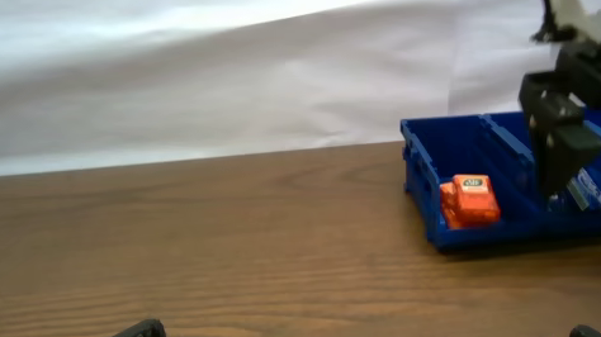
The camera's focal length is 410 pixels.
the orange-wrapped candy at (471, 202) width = 37 millimeters
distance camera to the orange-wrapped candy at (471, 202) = 387 millimeters
